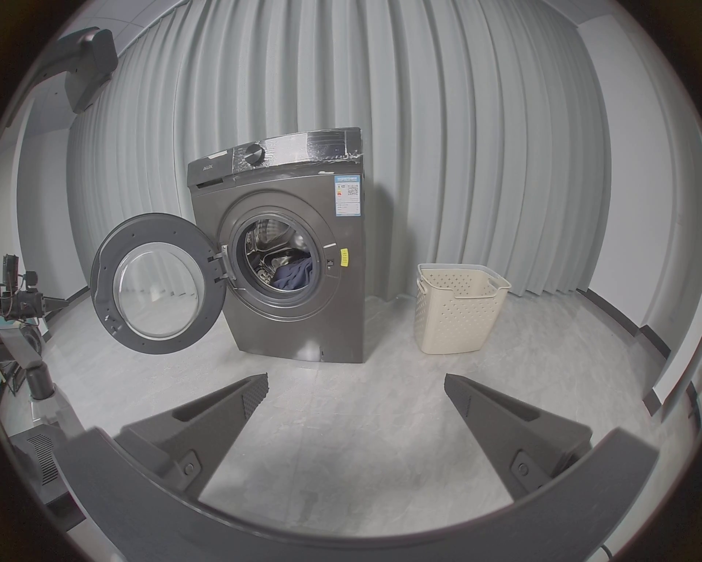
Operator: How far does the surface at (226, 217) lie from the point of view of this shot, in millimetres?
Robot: 535
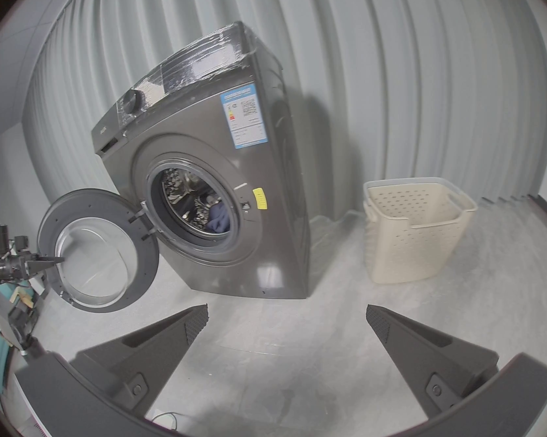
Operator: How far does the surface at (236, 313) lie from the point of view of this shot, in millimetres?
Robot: 664
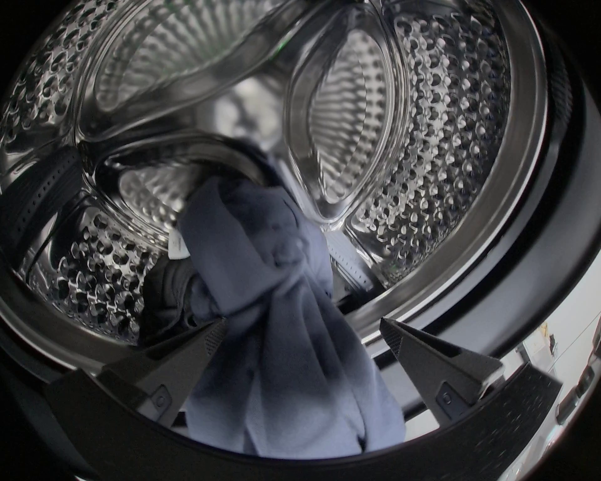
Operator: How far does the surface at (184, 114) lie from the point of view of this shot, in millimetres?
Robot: 122
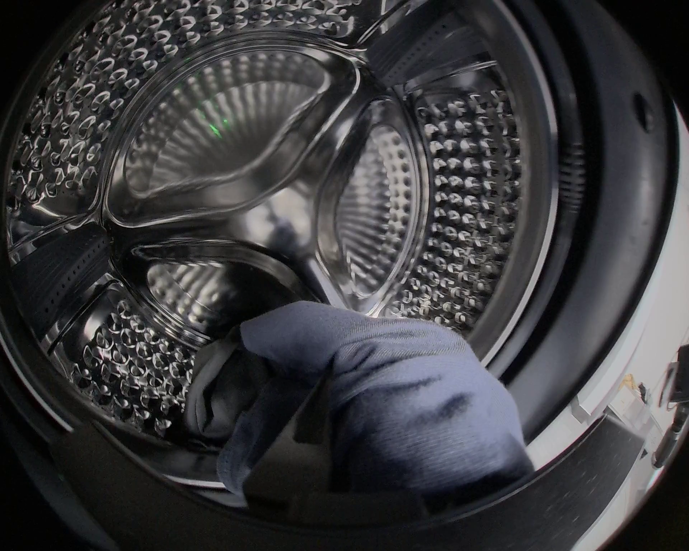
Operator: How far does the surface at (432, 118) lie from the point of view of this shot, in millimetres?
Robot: 208
